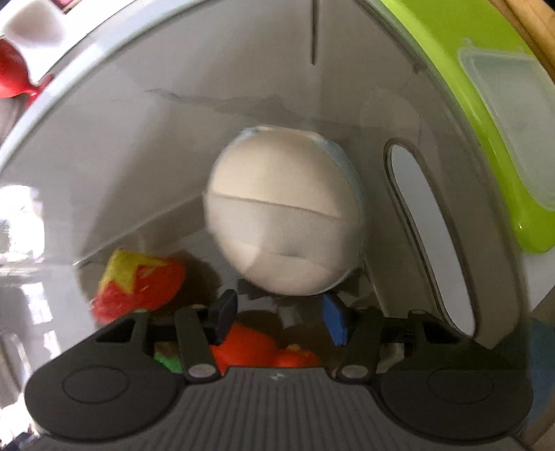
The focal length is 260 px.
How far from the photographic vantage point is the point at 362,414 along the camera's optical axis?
4.2 cm

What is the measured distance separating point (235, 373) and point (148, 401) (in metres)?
0.022

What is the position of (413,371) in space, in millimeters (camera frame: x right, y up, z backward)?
(34, -36, -51)

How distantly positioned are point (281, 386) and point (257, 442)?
16mm

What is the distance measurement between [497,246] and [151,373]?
0.321 metres

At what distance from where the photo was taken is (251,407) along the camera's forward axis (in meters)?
0.045

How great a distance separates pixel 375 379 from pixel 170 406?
0.048m

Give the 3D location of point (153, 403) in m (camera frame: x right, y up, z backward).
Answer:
(-0.028, -0.039, -0.042)

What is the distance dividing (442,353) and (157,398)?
0.073 m

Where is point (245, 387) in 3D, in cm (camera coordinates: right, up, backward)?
(-0.7, -3.6, -5.0)

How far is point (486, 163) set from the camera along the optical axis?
22.1cm

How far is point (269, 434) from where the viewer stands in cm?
3.8

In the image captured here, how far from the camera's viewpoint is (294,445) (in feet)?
0.117

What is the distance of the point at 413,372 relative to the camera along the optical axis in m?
0.051

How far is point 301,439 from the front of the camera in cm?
3.7

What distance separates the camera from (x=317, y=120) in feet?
0.821

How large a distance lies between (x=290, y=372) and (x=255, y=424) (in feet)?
0.054

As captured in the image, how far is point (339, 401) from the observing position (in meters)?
0.047
